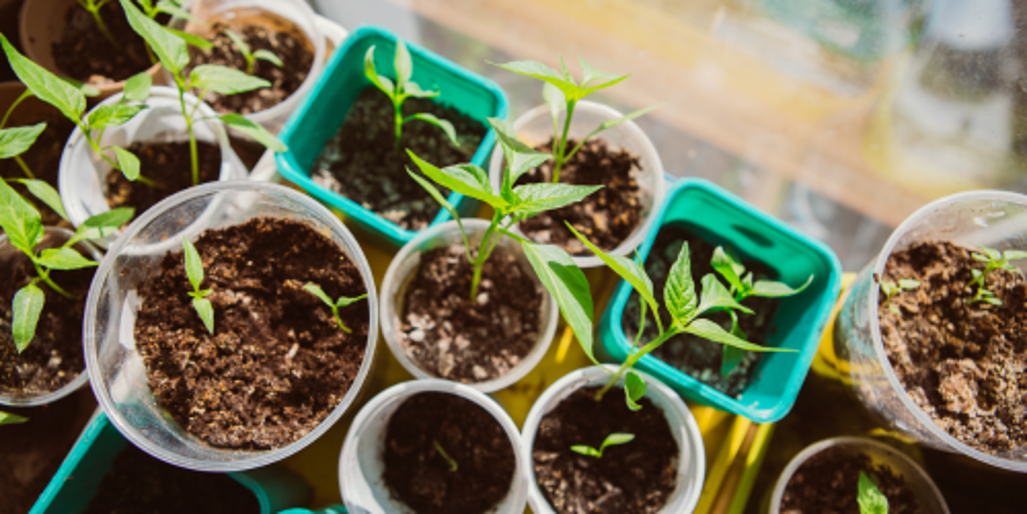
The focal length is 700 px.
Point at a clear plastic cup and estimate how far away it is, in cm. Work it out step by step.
Location: (126, 301)
Opposite edges: (126, 436), (268, 184)
Size in the image = √((268 − 126)² + (436 − 184)²) = 289 px
Real size ≈ 8.9 cm
Distance = focal length × real size / size in the image = 700 × 8.9 / 289 = 21.6 cm
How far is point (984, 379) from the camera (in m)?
0.239
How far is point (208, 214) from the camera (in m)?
0.234
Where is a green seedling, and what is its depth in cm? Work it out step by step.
Location: (569, 99)
Opposite edges: (539, 62), (594, 134)
Size in the image = √((594 − 539)² + (134 − 62)²) = 91 px
Real size ≈ 2.8 cm
Distance = focal length × real size / size in the image = 700 × 2.8 / 91 = 21.5 cm
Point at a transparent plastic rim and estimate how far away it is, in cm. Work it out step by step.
Location: (107, 270)
Opposite edges: (107, 416), (350, 233)
Size in the image = √((350 − 107)² + (416 − 233)²) = 304 px
Real size ≈ 9.1 cm
Distance = focal length × real size / size in the image = 700 × 9.1 / 304 = 21.0 cm
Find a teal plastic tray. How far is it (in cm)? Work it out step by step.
Location: (785, 323)
Opposite edges: (711, 184), (777, 420)
Size in the image = √((777 − 711)² + (420 − 184)²) = 245 px
Real size ≈ 9.0 cm
Distance = focal length × real size / size in the image = 700 × 9.0 / 245 = 25.7 cm
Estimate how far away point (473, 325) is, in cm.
25.6
